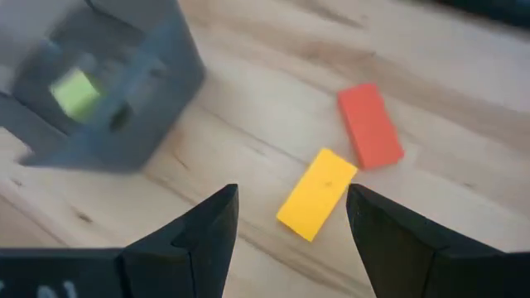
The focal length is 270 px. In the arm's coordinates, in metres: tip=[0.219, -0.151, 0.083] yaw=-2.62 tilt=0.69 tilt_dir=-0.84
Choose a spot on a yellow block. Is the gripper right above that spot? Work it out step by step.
Yellow block: pixel (318, 194)
Where the gripper would land: (303, 212)
Error right in the picture ≈ 0.011 m
Error up in the picture ≈ 0.012 m
Picture right, in the arm's axes = (cos(yaw), sin(yaw)) = (cos(-2.62), sin(-2.62)) = (-0.867, -0.498)
Picture up, in the arm's axes = (-sin(yaw), cos(yaw)) = (0.498, -0.867)
Move = error right × picture right + error up × picture up = 0.011 × (-0.867, -0.498) + 0.012 × (0.498, -0.867) = (-0.004, -0.016) m
Target = tip + move = (0.219, -0.151) + (-0.004, -0.016) = (0.215, -0.167) m
Length of the move = √((-0.004)² + (-0.016)²) = 0.016 m
Lined up (within 0.02 m)? 0.016 < 0.02, so yes
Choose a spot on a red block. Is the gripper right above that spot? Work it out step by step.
Red block: pixel (371, 125)
Where the gripper would land: (303, 212)
Error right in the picture ≈ 0.051 m
Error up in the picture ≈ 0.061 m
Picture right, in the arm's axes = (cos(yaw), sin(yaw)) = (cos(-2.62), sin(-2.62)) = (-0.867, -0.498)
Picture up, in the arm's axes = (-sin(yaw), cos(yaw)) = (0.498, -0.867)
Move = error right × picture right + error up × picture up = 0.051 × (-0.867, -0.498) + 0.061 × (0.498, -0.867) = (-0.014, -0.078) m
Target = tip + move = (0.219, -0.151) + (-0.014, -0.078) = (0.205, -0.229) m
Length of the move = √((-0.014)² + (-0.078)²) = 0.079 m
Lined up (within 0.02 m)? 0.079 ≥ 0.02, so no
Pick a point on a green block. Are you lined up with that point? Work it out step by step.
Green block: pixel (74, 91)
Where the gripper would land: (303, 212)
Error right in the picture ≈ -0.176 m
Error up in the picture ≈ 0.094 m
Picture right, in the arm's axes = (cos(yaw), sin(yaw)) = (cos(-2.62), sin(-2.62)) = (-0.867, -0.498)
Picture up, in the arm's axes = (-sin(yaw), cos(yaw)) = (0.498, -0.867)
Move = error right × picture right + error up × picture up = -0.176 × (-0.867, -0.498) + 0.094 × (0.498, -0.867) = (0.199, 0.006) m
Target = tip + move = (0.219, -0.151) + (0.199, 0.006) = (0.418, -0.145) m
Length of the move = √(0.199² + 0.006²) = 0.199 m
Lined up (within 0.02 m)? 0.199 ≥ 0.02, so no
